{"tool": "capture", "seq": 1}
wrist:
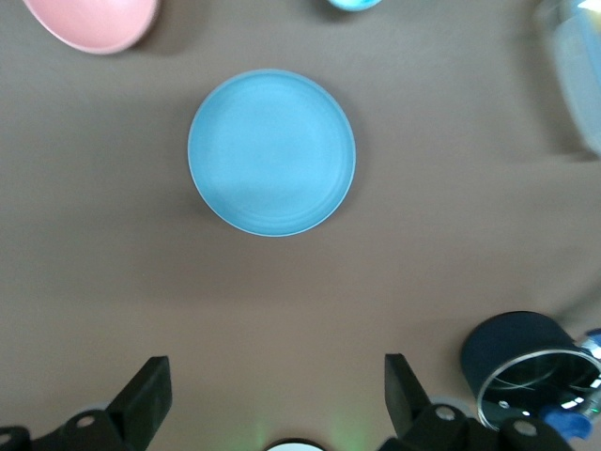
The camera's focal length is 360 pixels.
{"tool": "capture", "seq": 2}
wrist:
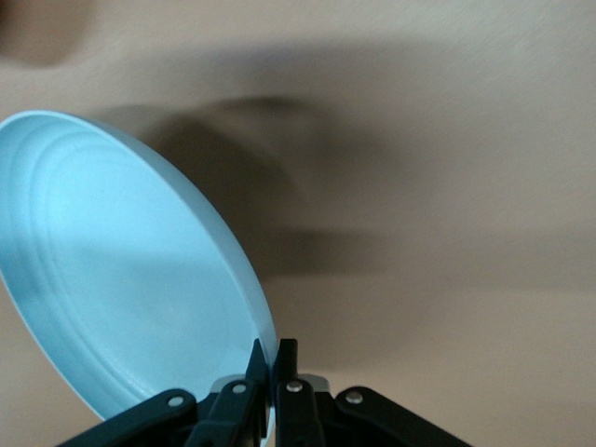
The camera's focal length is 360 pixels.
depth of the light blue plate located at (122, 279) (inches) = 7.0
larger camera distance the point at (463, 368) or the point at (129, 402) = point at (463, 368)
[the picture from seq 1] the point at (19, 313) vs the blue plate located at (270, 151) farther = point at (19, 313)
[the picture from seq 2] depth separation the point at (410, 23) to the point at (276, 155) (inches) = 1.6
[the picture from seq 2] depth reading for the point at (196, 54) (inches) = 7.7
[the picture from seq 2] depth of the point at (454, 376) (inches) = 10.0
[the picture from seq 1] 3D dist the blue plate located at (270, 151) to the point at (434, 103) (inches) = 7.9
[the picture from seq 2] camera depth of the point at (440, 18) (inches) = 6.5
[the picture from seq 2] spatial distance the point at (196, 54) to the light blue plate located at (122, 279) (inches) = 4.9
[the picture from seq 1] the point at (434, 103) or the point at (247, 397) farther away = point at (247, 397)
